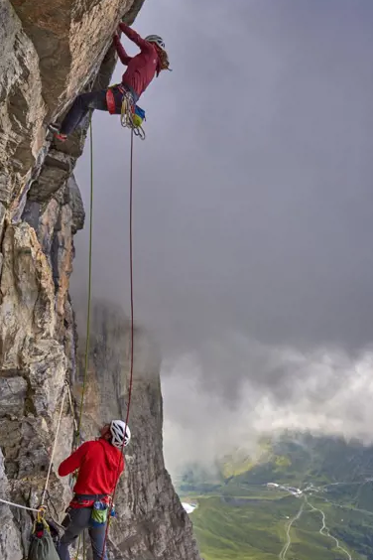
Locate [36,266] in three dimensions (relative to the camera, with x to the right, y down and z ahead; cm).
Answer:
(-430, -37, 1063)

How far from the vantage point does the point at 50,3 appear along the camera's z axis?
6.71 m

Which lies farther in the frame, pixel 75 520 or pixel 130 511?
pixel 130 511

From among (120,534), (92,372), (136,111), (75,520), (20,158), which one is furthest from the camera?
(92,372)

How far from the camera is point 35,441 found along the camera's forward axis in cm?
918

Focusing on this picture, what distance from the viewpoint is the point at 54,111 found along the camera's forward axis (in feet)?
30.0

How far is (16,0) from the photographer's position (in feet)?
21.8

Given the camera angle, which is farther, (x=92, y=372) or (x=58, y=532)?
(x=92, y=372)

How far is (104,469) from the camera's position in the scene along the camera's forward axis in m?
7.25

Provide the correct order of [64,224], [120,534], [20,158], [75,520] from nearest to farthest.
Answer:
[75,520] → [20,158] → [64,224] → [120,534]

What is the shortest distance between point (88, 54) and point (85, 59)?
14 cm

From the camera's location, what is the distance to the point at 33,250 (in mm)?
10297

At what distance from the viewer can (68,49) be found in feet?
24.8

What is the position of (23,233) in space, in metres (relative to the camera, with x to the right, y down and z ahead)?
(-4.31, -1.20, 9.86)

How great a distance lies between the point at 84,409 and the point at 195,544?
1994 cm

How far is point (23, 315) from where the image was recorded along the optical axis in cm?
1059

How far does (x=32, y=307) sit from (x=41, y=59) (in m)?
6.48

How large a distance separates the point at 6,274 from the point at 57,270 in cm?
1042

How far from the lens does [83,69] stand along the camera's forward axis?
29.8ft

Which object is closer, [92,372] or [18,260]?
[18,260]

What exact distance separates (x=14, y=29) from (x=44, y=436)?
29.9 feet

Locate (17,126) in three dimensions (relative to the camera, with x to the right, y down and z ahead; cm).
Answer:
(-362, -326, 810)

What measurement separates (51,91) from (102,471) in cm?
810
